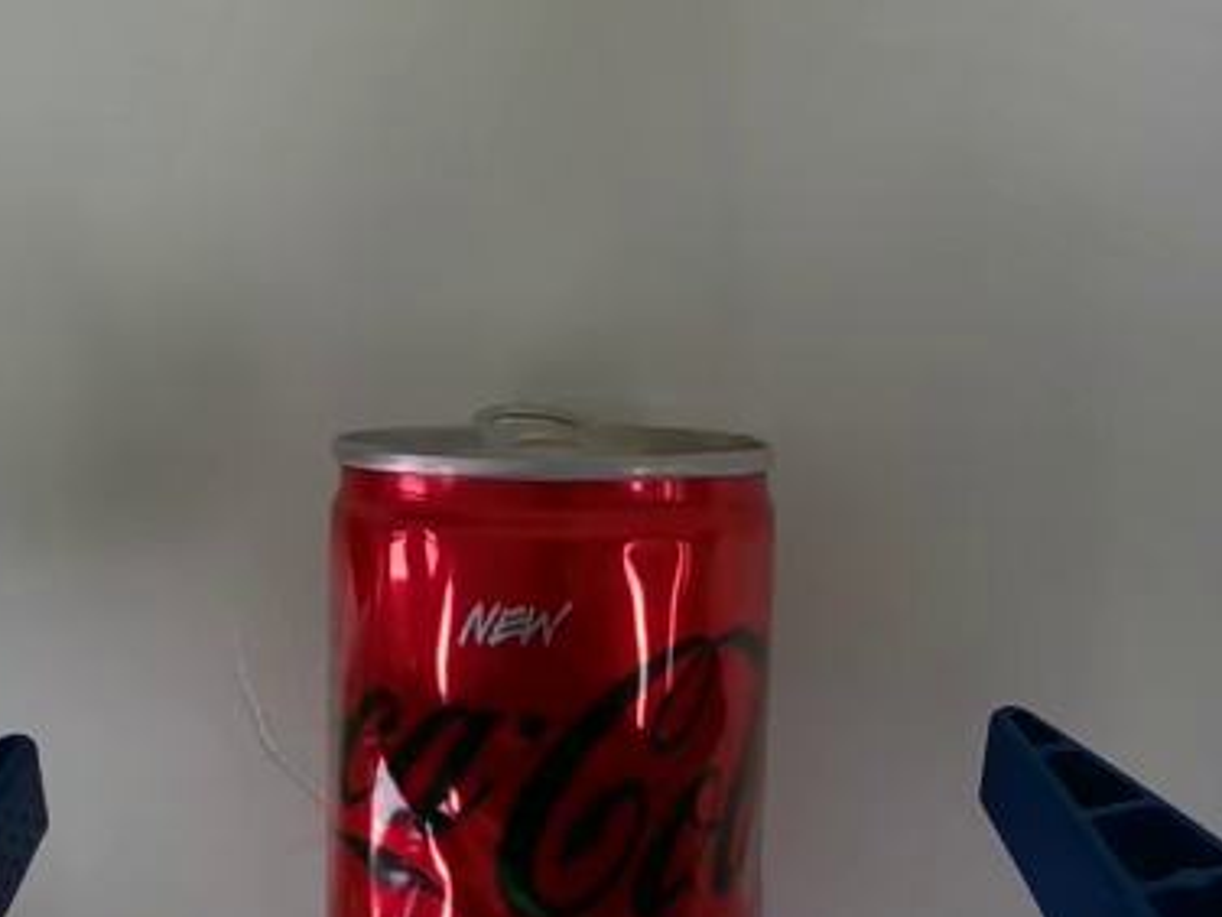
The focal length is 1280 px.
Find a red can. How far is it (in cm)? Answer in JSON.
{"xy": [550, 795], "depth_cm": 12.8}
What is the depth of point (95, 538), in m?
0.19
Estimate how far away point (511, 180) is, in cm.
18.0
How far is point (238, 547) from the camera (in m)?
0.19
